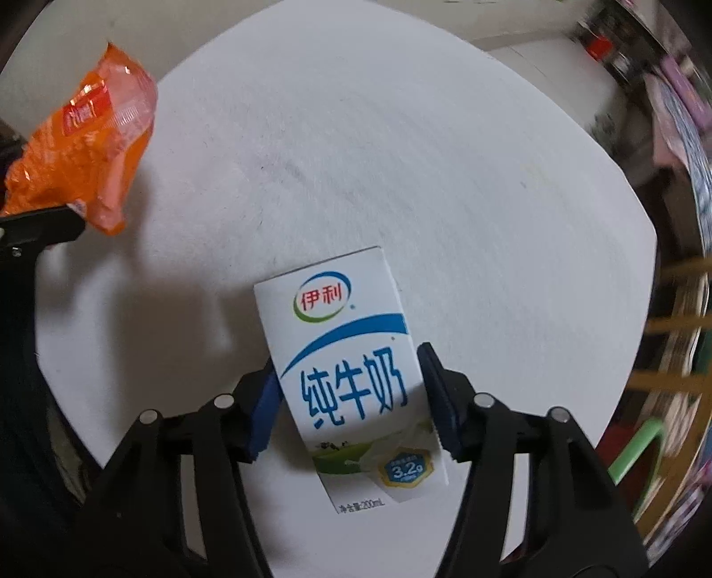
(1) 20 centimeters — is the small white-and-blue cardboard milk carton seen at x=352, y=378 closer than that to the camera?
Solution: Yep
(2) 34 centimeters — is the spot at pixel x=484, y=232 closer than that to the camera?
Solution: Yep
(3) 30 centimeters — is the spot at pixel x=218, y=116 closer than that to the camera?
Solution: Yep
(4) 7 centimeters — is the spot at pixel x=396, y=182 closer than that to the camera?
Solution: Nope
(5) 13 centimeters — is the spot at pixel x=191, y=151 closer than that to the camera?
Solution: Nope
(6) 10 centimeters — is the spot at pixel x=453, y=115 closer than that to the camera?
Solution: Nope
